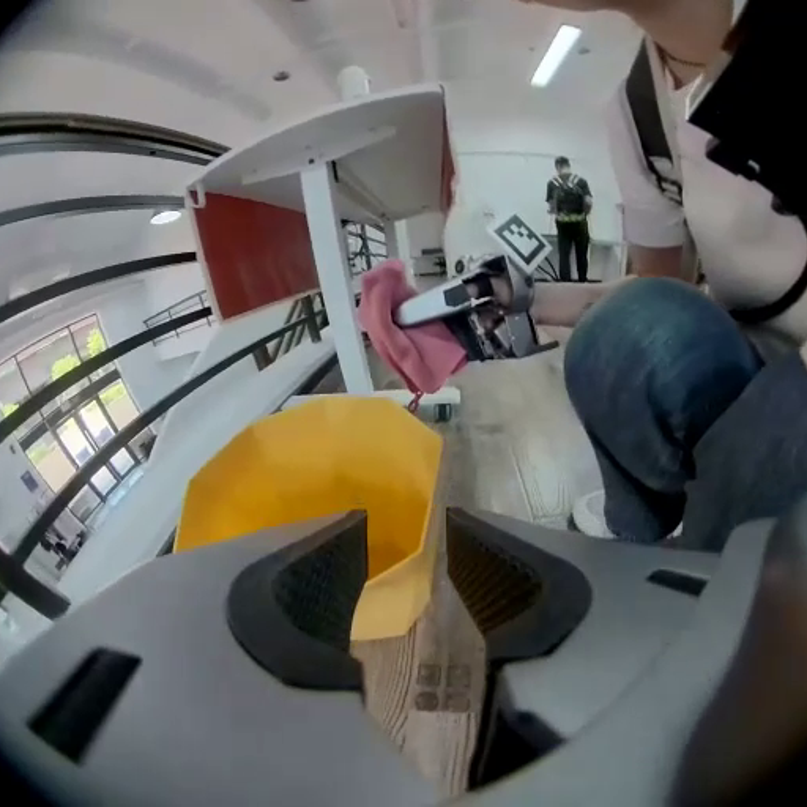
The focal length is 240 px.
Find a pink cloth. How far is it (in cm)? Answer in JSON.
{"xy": [424, 353], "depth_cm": 23.1}
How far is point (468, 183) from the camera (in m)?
2.90
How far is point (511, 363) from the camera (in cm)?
97.2
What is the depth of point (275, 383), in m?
0.85
